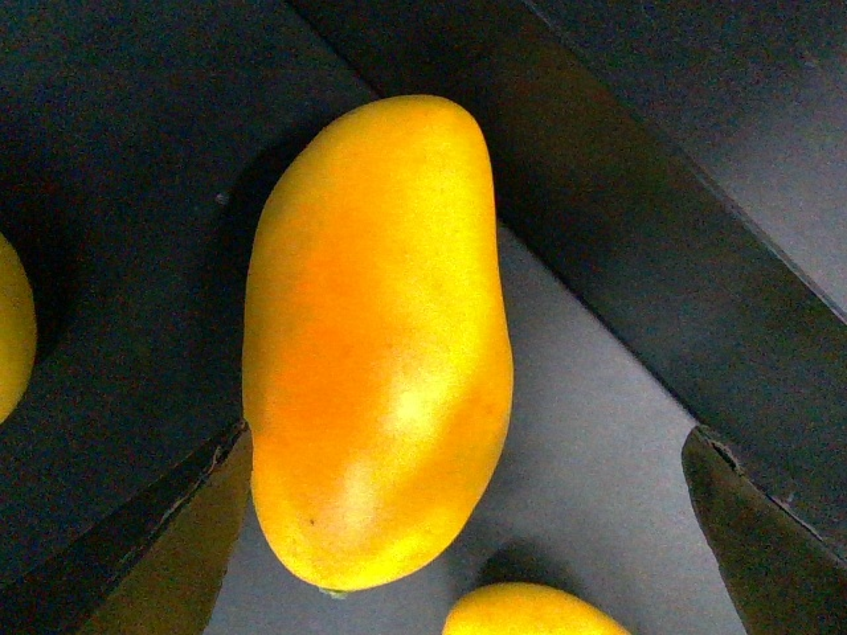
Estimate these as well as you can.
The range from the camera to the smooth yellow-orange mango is 10 cm.
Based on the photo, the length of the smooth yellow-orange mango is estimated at 10 cm.
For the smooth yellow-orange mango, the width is 6 cm.
